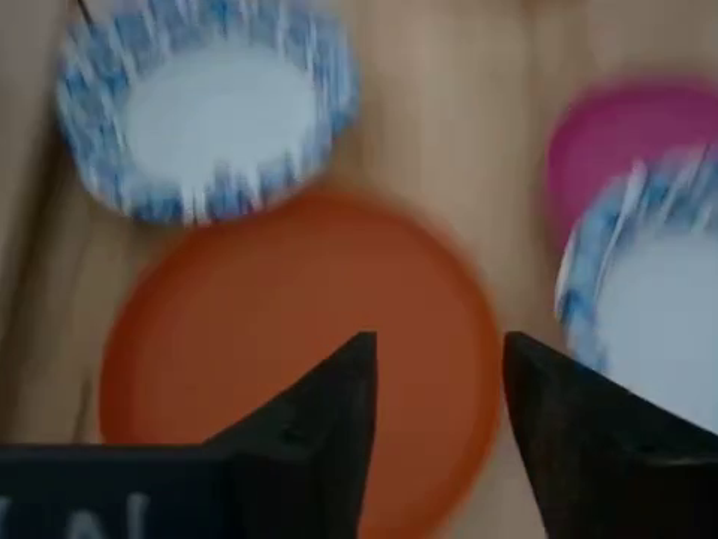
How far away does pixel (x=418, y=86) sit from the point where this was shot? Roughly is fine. About 34 centimeters.
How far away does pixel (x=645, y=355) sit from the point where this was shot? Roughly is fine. About 23 centimeters.
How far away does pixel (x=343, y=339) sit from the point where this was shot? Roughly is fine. About 27 centimeters.
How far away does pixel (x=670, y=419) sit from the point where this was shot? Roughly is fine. About 6 centimeters.
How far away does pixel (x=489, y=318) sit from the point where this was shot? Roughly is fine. About 26 centimeters.
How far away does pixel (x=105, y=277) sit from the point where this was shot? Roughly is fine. About 29 centimeters.
